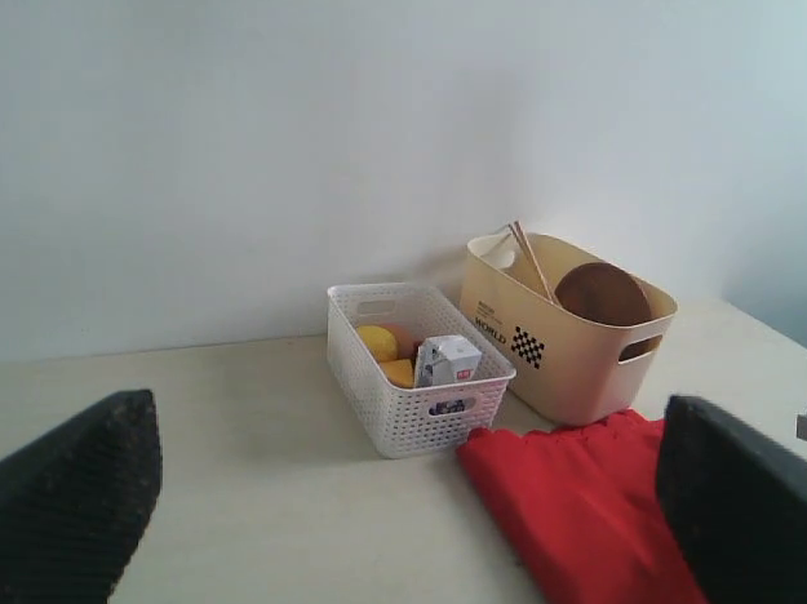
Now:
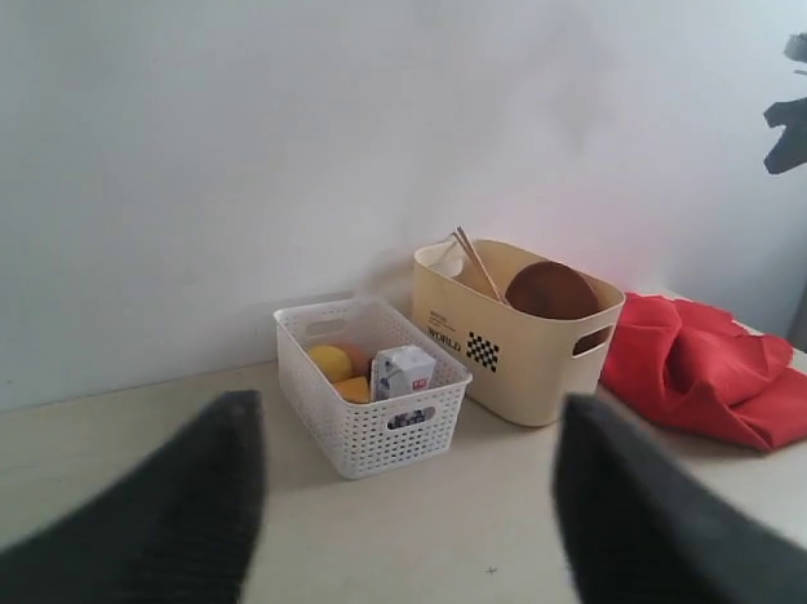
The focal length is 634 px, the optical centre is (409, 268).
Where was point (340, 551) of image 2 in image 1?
[374, 526]
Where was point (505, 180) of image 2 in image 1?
[567, 176]
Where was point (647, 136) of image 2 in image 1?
[719, 142]
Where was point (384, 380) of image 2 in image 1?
[429, 366]
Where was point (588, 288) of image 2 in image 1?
[641, 294]
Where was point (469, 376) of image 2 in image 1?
[512, 371]
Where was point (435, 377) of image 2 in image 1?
[479, 369]
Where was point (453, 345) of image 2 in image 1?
[499, 337]
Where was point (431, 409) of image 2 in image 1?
[473, 400]
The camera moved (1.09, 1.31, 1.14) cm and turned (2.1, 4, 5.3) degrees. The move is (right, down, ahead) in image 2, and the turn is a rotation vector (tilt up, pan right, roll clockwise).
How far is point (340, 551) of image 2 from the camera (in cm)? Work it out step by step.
Match in image 1: (374, 526)
Lens distortion: small
Without the rotation = (374, 526) rotated by (-2.1, -4, -5.3) degrees = (354, 559)
Disparity in x = 354 − 340 = 14 px
Pixels from centre = 354 − 409 = -55 px
Depth = (focal length × move right − pixels from centre × move ahead) / disparity = (634 × 1.09 − (-55) × 1.14) / 14 = (691.06 − (-62.7)) / 14 = 753.76 / 14 = 53.8 cm
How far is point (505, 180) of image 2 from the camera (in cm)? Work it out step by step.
Match in image 1: (567, 176)
Lens distortion: small
Without the rotation = (567, 176) rotated by (-2.1, -4, -5.3) degrees = (512, 189)
Disparity in y = 189 − 180 = 9 px, too small to triangulate
Depth ≈ 89.3 cm
